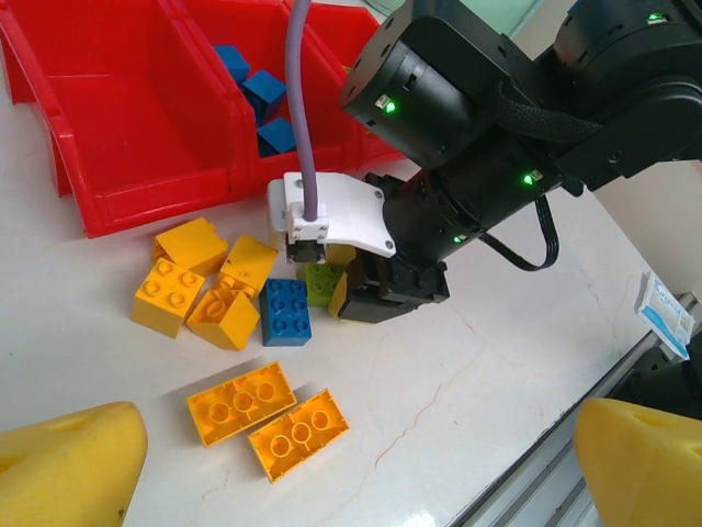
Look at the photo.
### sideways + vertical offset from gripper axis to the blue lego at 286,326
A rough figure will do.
The gripper should go 5 cm to the left and 10 cm down.

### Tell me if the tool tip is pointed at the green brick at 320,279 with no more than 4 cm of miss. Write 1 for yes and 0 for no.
0

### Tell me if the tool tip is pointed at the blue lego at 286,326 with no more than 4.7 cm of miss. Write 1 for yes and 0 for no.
0

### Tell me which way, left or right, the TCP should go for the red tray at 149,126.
Left, as far as I can tell.

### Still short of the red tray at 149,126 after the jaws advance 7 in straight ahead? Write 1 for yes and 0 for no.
1

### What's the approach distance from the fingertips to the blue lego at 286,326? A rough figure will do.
It's 19 cm.

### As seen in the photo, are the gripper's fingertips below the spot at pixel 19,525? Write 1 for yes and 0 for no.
0.

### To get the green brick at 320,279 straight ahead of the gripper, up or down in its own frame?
It's down.

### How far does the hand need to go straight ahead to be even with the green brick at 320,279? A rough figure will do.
Approx. 24 cm.

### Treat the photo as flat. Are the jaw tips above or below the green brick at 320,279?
In the photo, the jaw tips are below the green brick at 320,279.

